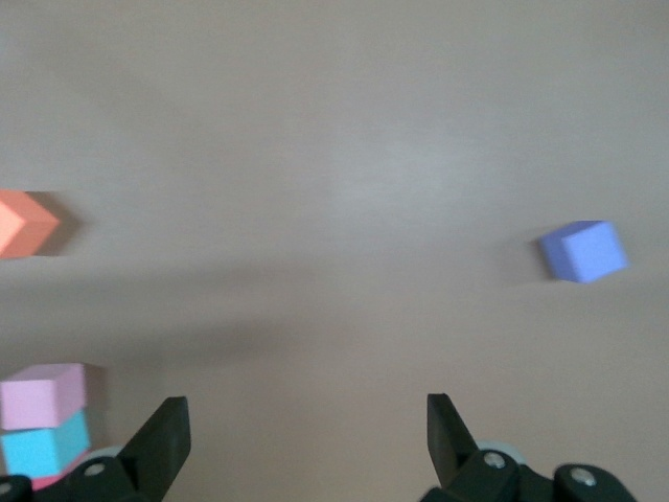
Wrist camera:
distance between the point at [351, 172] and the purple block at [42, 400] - 47 cm
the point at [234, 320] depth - 54 cm
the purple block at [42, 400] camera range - 48 cm
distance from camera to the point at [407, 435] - 56 cm
